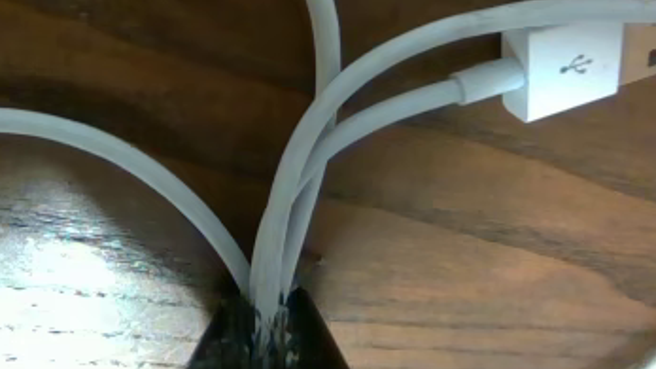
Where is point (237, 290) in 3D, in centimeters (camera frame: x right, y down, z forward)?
(-1.4, 1.6, 9.3)

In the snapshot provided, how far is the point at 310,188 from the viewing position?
0.09m

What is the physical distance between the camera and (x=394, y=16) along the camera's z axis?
0.249 ft

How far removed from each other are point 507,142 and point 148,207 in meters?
0.05

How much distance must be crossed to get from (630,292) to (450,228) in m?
0.04

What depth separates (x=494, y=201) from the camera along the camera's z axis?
9.9cm

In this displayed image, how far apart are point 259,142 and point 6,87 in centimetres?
3.2

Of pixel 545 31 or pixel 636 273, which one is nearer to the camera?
pixel 545 31

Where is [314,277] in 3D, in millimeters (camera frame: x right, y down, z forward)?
(-2, 14, 97)

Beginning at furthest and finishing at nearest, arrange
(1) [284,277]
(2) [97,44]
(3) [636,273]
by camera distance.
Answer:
(3) [636,273], (1) [284,277], (2) [97,44]

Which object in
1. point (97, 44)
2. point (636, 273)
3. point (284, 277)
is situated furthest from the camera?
point (636, 273)

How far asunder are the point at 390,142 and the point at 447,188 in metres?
0.01

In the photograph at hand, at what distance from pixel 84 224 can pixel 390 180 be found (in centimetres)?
4.3

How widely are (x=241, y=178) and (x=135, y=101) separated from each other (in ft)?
0.06

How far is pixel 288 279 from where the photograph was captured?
0.305 ft

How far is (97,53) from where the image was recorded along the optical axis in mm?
67

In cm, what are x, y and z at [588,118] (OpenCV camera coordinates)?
(3.8, -1.0, 9.5)

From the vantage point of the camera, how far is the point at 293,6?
7.1 centimetres

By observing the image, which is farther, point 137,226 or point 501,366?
point 501,366

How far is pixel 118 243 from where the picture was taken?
0.269 ft

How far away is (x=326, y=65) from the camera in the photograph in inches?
2.97

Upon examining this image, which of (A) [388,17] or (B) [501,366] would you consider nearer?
(A) [388,17]

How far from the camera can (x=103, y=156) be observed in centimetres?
7.4
